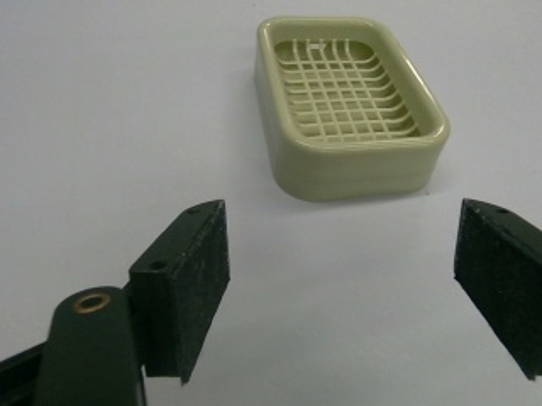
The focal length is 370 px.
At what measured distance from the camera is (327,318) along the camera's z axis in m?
0.144

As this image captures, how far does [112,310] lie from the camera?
66 millimetres

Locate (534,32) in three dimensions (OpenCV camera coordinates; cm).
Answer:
(23.4, -15.2, 30.4)

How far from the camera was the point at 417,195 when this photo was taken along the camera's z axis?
0.185 metres

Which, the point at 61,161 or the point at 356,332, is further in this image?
the point at 61,161

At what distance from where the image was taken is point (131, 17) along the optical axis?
11.08 inches

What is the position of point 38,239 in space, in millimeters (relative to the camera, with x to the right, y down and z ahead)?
(-98, 15, 164)

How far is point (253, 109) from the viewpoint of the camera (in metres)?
0.222

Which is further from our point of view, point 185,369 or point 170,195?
point 170,195

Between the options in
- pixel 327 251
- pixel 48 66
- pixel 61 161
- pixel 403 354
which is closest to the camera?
pixel 403 354

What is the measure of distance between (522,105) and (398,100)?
0.106 m

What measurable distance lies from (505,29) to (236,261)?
0.320m

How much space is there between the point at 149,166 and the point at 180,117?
4.0cm

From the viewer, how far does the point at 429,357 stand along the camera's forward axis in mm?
135

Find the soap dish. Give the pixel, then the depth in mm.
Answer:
(349, 105), 206 mm

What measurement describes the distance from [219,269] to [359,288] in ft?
0.258

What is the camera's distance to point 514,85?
9.92 inches

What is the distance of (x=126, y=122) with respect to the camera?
21.1 cm
